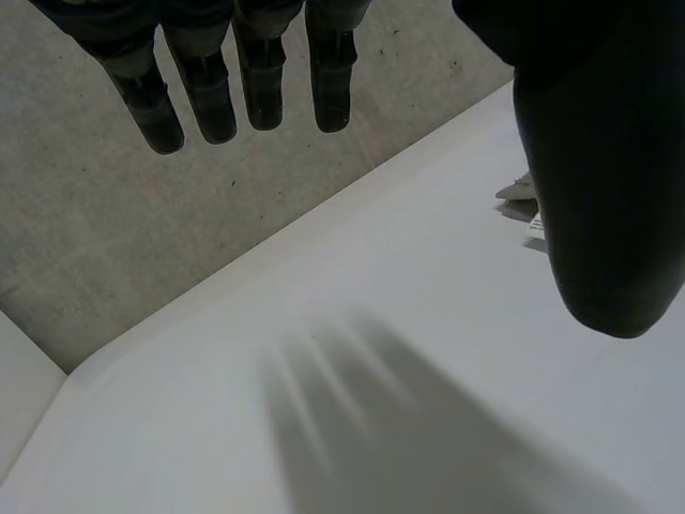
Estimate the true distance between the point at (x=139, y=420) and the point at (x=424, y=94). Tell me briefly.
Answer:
approx 0.623 meters
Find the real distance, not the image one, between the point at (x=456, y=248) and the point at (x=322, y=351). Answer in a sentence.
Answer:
My estimate is 0.124 meters.
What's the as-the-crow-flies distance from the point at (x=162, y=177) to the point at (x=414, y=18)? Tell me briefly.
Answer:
~0.466 meters
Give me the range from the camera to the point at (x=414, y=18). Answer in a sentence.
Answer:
The camera is 0.669 meters from the point at (x=414, y=18).
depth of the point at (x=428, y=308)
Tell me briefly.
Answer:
Maybe 0.264 meters.
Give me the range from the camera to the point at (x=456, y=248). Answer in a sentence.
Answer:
That's 0.313 meters.
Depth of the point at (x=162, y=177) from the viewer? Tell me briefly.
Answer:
Somewhere near 0.603 meters.
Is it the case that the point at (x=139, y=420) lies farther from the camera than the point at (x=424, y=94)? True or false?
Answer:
false
